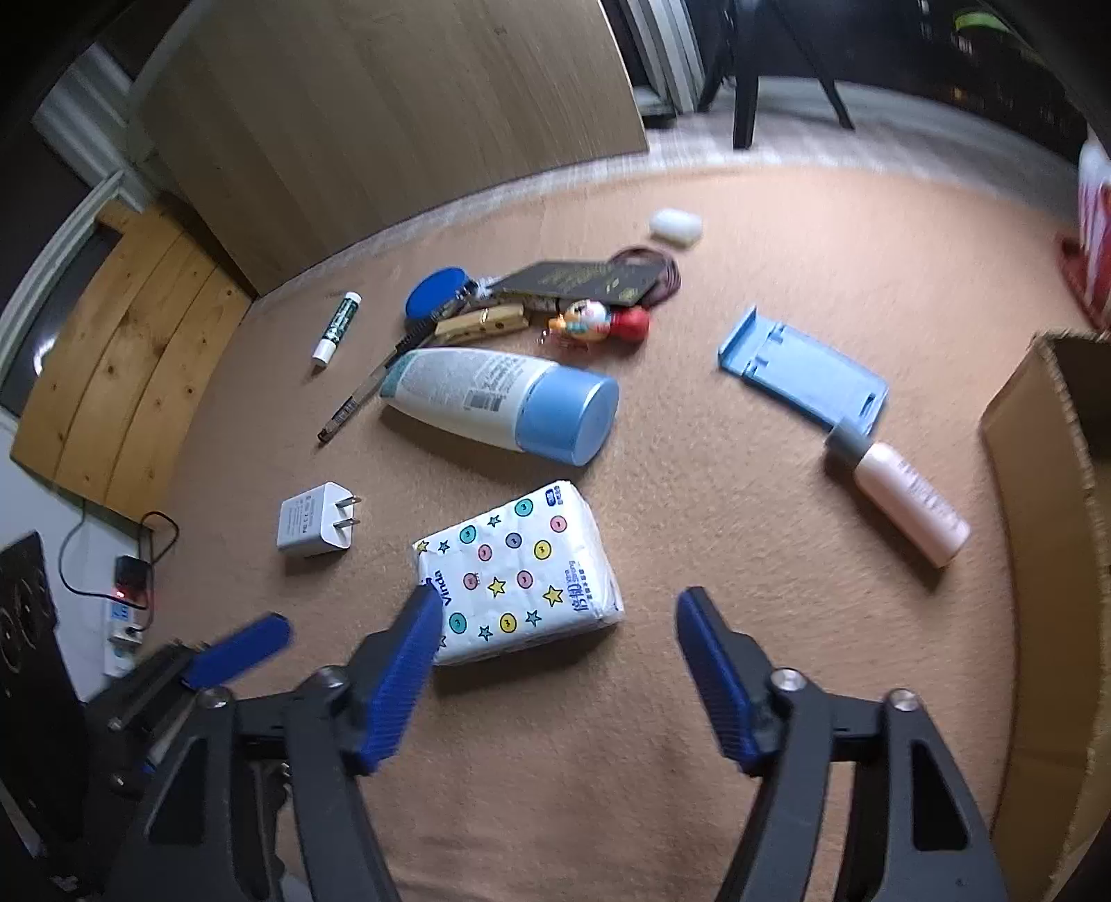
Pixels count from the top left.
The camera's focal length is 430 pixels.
Which side of the small white bottle at (885, 477), left or right in the camera view, faces away from the blue cap at (564, 421)?
=> right
To shrink the gap between the small white bottle at (885, 477) and the blue cap at (564, 421), which way in the picture should the small white bottle at (885, 477) be slid, left or right?
=> left
